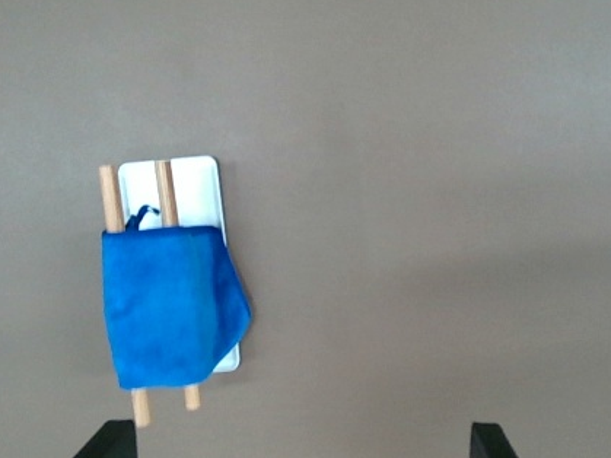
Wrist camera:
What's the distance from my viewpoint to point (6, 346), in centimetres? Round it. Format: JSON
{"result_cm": 66}
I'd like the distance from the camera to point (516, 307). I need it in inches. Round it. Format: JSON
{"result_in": 25}
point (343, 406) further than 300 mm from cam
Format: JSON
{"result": true}
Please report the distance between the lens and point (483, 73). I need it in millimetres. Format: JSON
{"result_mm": 606}
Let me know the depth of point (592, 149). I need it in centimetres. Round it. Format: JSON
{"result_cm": 61}
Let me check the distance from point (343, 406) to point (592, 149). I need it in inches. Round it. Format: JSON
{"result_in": 16}
